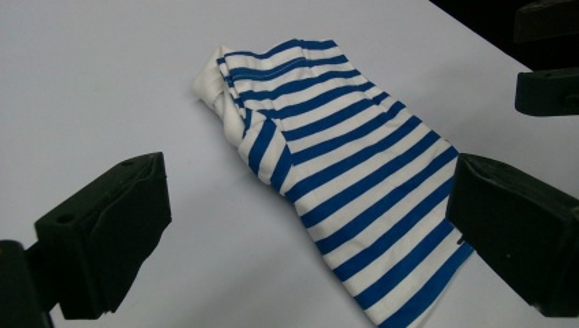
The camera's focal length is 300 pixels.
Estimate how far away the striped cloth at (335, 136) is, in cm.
21.0
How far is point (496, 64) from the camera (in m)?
0.354
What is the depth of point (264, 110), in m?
0.203
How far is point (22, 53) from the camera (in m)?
0.225
